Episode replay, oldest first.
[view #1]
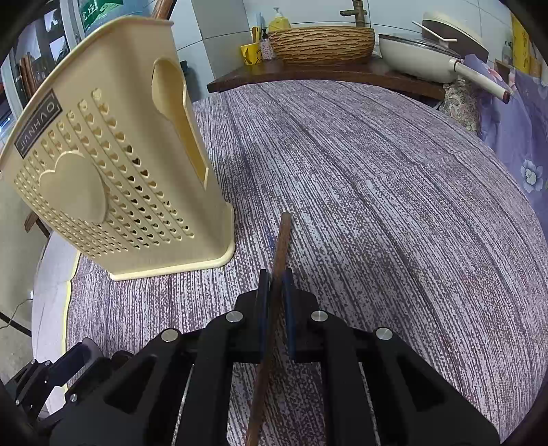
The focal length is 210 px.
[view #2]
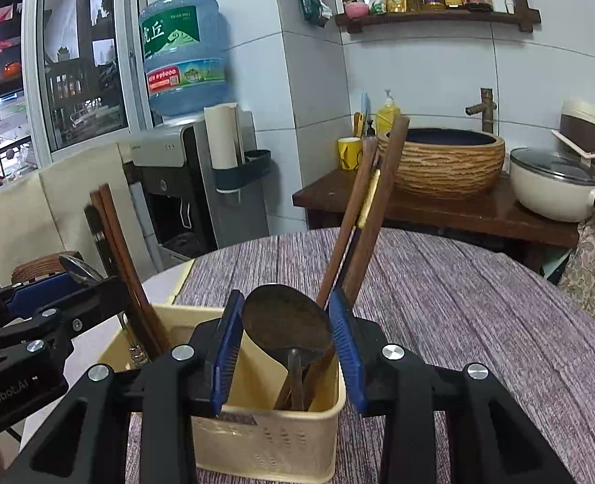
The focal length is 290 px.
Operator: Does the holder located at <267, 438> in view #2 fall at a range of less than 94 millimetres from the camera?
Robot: No
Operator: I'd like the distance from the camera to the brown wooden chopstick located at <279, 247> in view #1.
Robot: 142 millimetres
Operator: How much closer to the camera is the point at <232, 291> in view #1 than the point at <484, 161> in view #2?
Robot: 435 millimetres
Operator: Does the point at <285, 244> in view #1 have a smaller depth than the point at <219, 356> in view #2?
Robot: No
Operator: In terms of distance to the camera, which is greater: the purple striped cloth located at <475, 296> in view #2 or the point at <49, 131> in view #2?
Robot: The point at <49, 131> in view #2
